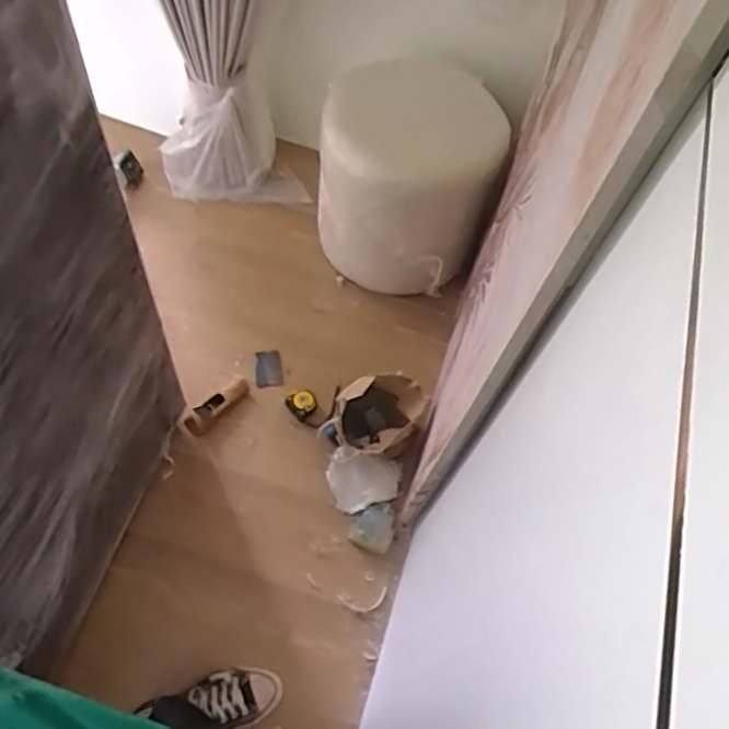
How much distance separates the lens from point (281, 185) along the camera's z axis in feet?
5.977

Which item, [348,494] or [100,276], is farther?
[348,494]

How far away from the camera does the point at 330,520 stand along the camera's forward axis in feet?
4.823

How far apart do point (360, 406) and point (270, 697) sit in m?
0.639

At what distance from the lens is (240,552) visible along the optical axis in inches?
56.11

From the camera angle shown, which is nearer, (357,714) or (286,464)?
(357,714)

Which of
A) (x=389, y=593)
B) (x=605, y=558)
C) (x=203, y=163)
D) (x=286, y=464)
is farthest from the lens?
(x=203, y=163)

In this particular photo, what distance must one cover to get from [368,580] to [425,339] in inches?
27.32

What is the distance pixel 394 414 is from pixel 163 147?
105.5cm

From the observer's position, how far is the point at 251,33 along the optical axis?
161.1 centimetres

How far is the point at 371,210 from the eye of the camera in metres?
1.455

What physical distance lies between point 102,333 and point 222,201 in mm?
953

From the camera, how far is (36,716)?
0.259 meters

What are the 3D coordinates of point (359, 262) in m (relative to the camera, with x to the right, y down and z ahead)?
(-0.013, -0.266, 1.683)

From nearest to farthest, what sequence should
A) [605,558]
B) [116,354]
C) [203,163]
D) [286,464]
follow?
[605,558], [116,354], [286,464], [203,163]

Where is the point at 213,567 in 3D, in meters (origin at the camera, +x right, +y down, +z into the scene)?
(-0.328, 0.443, 1.413)

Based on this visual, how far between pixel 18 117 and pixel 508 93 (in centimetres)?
103.7

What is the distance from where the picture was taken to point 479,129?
1324mm

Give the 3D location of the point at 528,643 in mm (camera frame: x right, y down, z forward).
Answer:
(229, 390, 907)

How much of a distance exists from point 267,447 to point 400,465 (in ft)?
1.039

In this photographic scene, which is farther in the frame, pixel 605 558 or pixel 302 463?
pixel 302 463

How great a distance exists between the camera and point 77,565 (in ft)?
3.887

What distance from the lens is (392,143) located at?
4.244 feet
